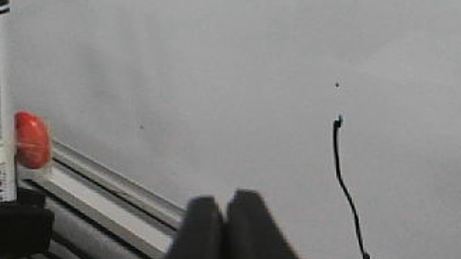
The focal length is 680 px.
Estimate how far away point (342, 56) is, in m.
0.28
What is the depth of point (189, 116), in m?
0.39
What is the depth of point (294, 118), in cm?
31.8
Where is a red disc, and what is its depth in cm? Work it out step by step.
Position in the image: (34, 137)
Endpoints: (32, 114), (32, 168)
Span in the image = 168 - 114 = 54 px
True span ~ 2.6 cm
Distance = focal length * true span / span in the image = 680 * 2.6 / 54 = 32.7 cm
